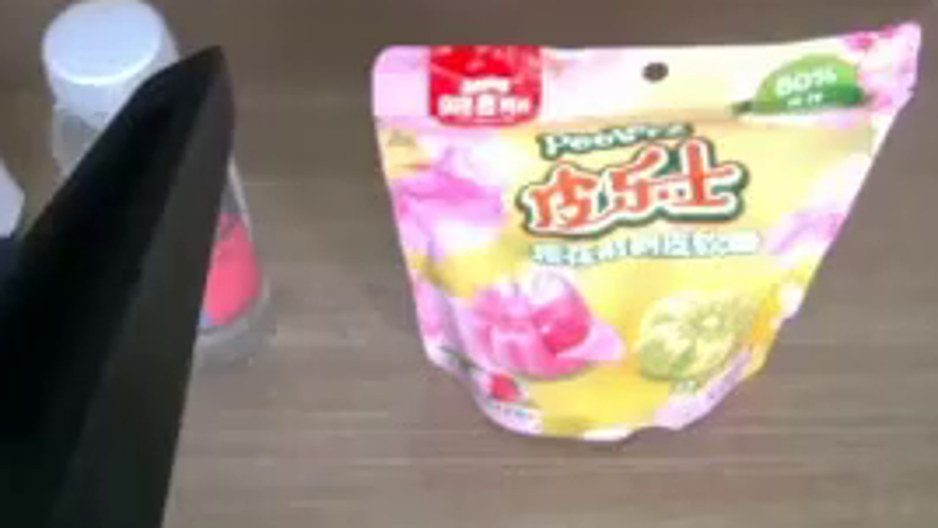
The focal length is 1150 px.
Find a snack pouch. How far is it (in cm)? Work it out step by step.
Position in the image: (645, 229)
Endpoints: (399, 247), (836, 229)
Apparent span = √((836 − 399)² + (247 − 229)²) = 437 px
Physical span ≈ 15.4 cm
Distance = focal length × physical span / apparent span = 1150 × 15.4 / 437 = 40.5 cm
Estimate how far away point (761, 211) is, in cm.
38.4
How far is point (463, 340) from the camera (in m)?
0.455
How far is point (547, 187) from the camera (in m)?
0.371
